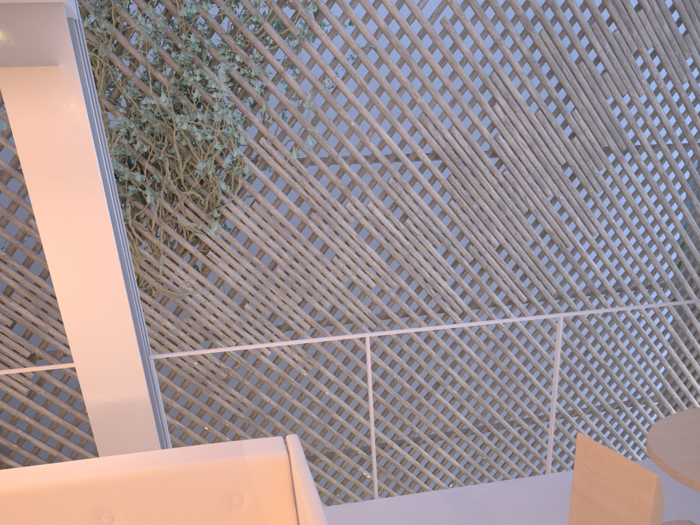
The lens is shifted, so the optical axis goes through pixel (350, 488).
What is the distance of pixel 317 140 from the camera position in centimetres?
268

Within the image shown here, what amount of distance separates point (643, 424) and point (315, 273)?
2.61 metres

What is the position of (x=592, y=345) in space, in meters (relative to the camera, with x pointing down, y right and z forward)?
(-0.93, 1.57, 3.64)

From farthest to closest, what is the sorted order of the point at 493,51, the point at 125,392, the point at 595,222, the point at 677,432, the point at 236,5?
the point at 595,222, the point at 493,51, the point at 236,5, the point at 125,392, the point at 677,432

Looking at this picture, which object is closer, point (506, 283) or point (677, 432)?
point (677, 432)

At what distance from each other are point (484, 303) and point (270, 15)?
5.58 feet

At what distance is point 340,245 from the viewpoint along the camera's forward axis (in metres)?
2.89

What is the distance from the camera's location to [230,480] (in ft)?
3.57

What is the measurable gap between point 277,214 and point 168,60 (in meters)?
0.73

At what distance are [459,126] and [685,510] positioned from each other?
7.69 ft

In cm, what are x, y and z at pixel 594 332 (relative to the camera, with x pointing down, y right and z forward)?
(-98, 154, 353)

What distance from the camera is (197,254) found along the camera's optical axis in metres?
2.70

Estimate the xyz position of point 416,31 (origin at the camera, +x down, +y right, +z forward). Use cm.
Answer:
(-300, 44, 369)

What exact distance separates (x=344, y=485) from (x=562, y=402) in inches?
99.9

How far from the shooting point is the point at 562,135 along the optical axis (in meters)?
3.02

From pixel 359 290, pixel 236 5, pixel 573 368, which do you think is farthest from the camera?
pixel 359 290

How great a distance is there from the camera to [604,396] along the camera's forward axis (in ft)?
16.5

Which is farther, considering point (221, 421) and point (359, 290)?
point (359, 290)

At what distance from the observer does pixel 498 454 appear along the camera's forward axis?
12.0ft

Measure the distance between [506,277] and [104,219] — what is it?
2546 mm

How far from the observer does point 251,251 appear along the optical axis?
4.01 metres

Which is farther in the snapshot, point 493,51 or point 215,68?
point 493,51

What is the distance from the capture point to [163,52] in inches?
93.6
